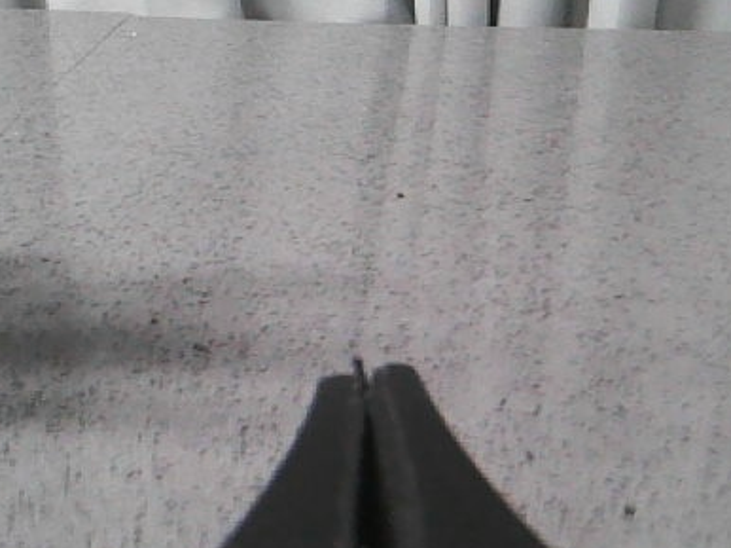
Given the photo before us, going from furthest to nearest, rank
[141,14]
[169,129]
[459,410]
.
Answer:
1. [141,14]
2. [169,129]
3. [459,410]

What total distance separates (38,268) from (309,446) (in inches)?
9.72

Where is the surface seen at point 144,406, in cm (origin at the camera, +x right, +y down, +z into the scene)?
(-5.9, 3.5, 25.5)

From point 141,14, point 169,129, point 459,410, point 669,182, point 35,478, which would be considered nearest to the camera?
point 35,478

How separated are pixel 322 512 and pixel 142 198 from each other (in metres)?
0.30

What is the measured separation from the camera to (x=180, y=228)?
0.34 meters

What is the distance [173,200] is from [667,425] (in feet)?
0.67

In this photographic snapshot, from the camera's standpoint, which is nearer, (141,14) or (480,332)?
(480,332)

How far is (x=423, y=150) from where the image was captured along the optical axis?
410 millimetres

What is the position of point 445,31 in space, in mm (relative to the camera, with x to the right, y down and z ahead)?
(51, -152, 570)

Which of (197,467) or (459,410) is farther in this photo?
(459,410)

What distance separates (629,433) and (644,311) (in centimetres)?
6.1

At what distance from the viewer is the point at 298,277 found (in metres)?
0.31

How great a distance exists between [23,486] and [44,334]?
0.212ft

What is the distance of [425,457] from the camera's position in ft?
0.30

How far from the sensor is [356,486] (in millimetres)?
87

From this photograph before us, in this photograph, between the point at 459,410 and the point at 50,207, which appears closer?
the point at 459,410

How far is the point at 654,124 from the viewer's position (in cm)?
44.0

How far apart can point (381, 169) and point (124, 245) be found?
0.12 m

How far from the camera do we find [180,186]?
375mm

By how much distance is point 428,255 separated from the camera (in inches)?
12.91

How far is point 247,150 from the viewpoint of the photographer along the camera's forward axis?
0.41 m

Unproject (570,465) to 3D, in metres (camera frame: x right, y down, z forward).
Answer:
(0.051, 0.047, 0.238)
